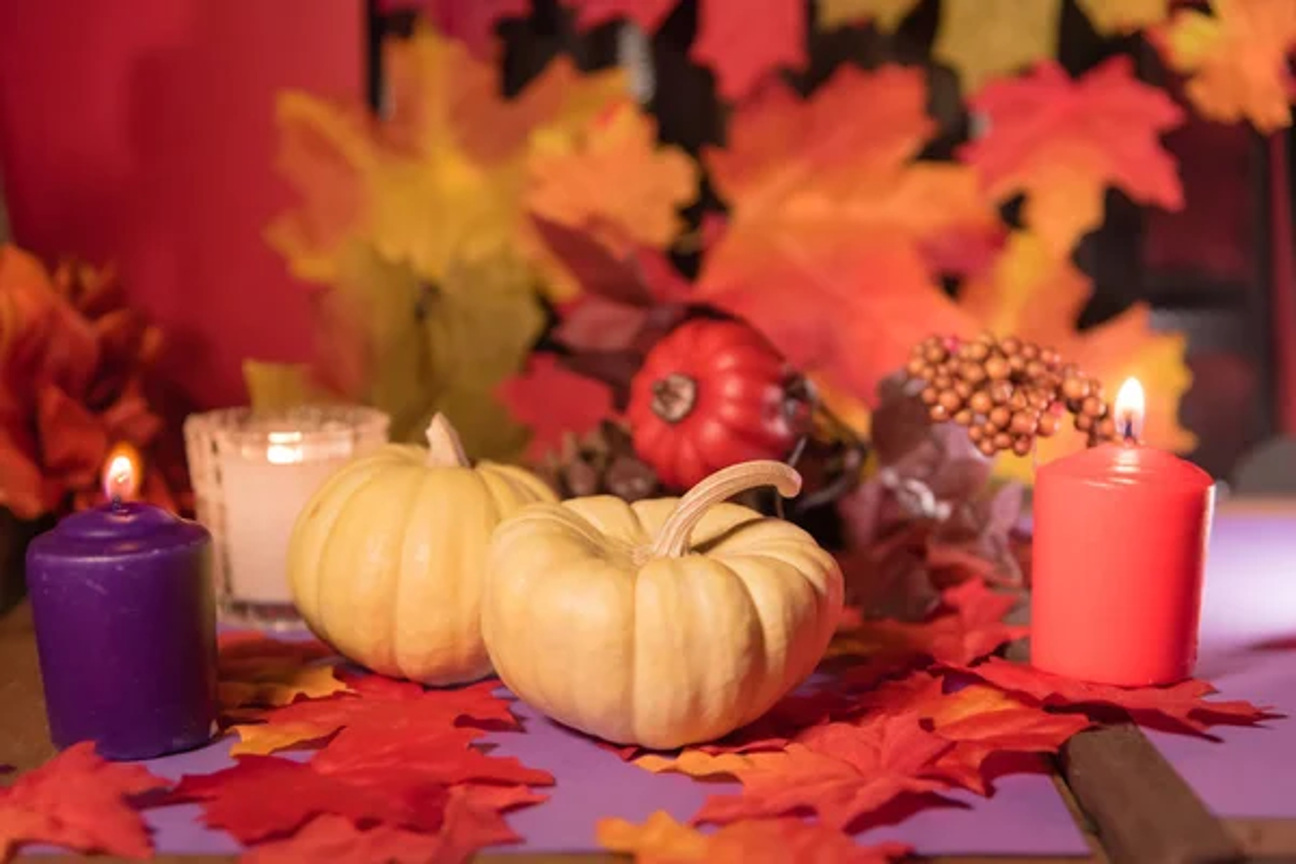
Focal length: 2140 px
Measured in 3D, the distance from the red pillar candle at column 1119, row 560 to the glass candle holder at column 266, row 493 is 27.8 cm.
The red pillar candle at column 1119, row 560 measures 5.0 cm across.
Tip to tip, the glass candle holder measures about 7.5 cm.
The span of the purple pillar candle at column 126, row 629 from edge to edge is 5.0 cm.
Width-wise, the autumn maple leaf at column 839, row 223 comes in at 12.5 cm.
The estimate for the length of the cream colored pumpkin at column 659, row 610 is 10.0 cm.
